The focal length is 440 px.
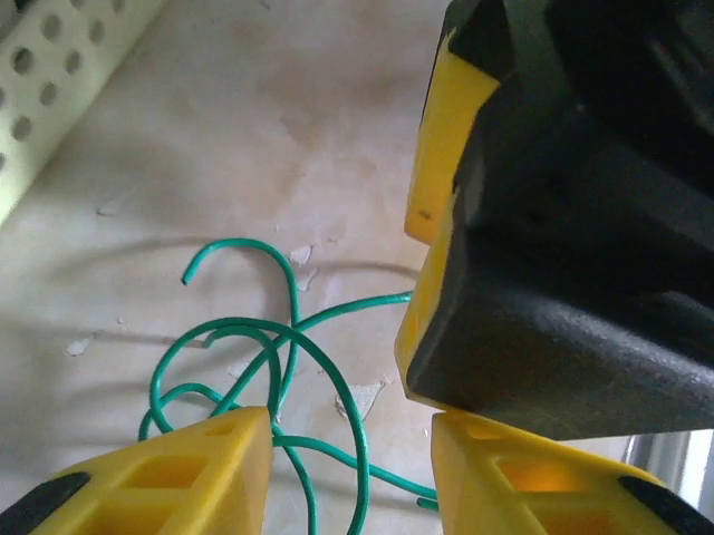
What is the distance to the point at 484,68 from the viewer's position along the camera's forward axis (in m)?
0.101

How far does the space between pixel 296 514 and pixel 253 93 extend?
16.1 cm

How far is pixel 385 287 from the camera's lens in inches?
6.62

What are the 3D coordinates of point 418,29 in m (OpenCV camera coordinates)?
(0.033, -0.114, 0.205)

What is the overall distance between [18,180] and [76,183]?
0.018m

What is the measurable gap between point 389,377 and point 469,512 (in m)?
0.090

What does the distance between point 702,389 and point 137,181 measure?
175 millimetres

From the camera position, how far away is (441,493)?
8.7 cm

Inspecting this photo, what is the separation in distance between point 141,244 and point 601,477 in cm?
15.3

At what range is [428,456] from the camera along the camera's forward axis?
15.3 cm

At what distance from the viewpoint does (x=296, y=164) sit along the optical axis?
0.581ft

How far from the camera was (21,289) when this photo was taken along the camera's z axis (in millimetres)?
149

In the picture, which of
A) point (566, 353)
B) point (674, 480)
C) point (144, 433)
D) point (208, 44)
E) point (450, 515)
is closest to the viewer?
point (566, 353)

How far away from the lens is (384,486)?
0.148m

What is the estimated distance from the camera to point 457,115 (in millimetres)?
111

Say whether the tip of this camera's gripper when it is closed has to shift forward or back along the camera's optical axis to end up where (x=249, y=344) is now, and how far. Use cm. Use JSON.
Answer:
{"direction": "forward", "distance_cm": 6.1}

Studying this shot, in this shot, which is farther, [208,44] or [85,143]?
[208,44]

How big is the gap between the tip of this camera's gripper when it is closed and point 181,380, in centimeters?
8.0

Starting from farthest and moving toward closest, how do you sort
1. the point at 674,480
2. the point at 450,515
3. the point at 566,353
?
the point at 674,480
the point at 450,515
the point at 566,353

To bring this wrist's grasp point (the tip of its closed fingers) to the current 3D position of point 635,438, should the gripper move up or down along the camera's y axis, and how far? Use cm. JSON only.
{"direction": "down", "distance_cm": 2.9}

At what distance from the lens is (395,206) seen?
0.584ft

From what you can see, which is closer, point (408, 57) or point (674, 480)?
point (674, 480)

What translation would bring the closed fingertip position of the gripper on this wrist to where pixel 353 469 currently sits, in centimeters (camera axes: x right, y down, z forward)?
(0.0, 3.3, 5.5)

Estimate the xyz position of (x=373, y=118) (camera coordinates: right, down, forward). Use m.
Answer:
(0.010, -0.066, 0.188)

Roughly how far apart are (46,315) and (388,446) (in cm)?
12.6

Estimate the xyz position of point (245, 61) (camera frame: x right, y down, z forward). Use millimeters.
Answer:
(-44, -90, 187)

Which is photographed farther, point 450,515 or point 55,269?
point 55,269
